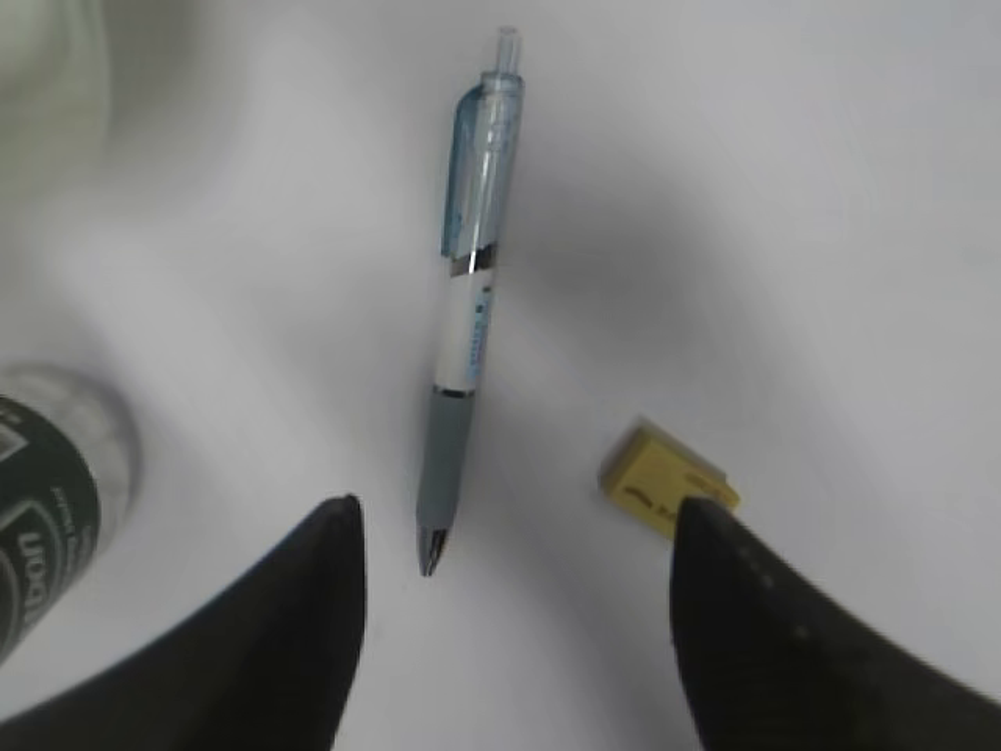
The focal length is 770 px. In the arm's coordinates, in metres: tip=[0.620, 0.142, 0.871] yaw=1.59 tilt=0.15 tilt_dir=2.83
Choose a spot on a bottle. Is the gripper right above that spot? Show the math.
Bottle: pixel (68, 434)
Spot straight below the gripper: (495, 395)
Gap right in the image: about -0.102 m
Gap up in the image: about -0.002 m
Image right, in the arm's axes = (cos(yaw), sin(yaw)) = (cos(1.59), sin(1.59)) = (-0.019, 1.000)
Image up, in the arm's axes = (-sin(yaw), cos(yaw)) = (-1.000, -0.019)
Move = gap right * image right + gap up * image up = -0.102 * (-0.019, 1.000) + (-0.002) * (-1.000, -0.019) = (0.004, -0.102) m
New position = tip + move = (0.620, 0.142) + (0.004, -0.102) = (0.624, 0.040) m
Length of the move = sqrt(0.004^2 + (-0.102)^2) = 0.102 m
Lined up (within 0.02 m)? 0.102 >= 0.02, so no
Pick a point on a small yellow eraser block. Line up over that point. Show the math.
Small yellow eraser block: pixel (654, 470)
Spot straight below the gripper: (495, 395)
Gap right in the image: about 0.043 m
Gap up in the image: about -0.019 m
Image right, in the arm's axes = (cos(yaw), sin(yaw)) = (cos(1.59), sin(1.59)) = (-0.019, 1.000)
Image up, in the arm's axes = (-sin(yaw), cos(yaw)) = (-1.000, -0.019)
Move = gap right * image right + gap up * image up = 0.043 * (-0.019, 1.000) + (-0.019) * (-1.000, -0.019) = (0.018, 0.043) m
New position = tip + move = (0.620, 0.142) + (0.018, 0.043) = (0.638, 0.185) m
Length of the move = sqrt(0.018^2 + 0.043^2) = 0.047 m
Lined up before moving (within 0.02 m)? 0.047 >= 0.02, so no
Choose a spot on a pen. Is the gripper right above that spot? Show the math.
Pen: pixel (488, 113)
Spot straight below the gripper: (495, 395)
Gap right in the image: about -0.003 m
Gap up in the image: about 0.074 m
Image right, in the arm's axes = (cos(yaw), sin(yaw)) = (cos(1.59), sin(1.59)) = (-0.019, 1.000)
Image up, in the arm's axes = (-sin(yaw), cos(yaw)) = (-1.000, -0.019)
Move = gap right * image right + gap up * image up = -0.003 * (-0.019, 1.000) + 0.074 * (-1.000, -0.019) = (-0.074, -0.004) m
New position = tip + move = (0.620, 0.142) + (-0.074, -0.004) = (0.546, 0.138) m
Length of the move = sqrt((-0.074)^2 + (-0.004)^2) = 0.074 m
Lined up (within 0.02 m)? 0.074 >= 0.02, so no
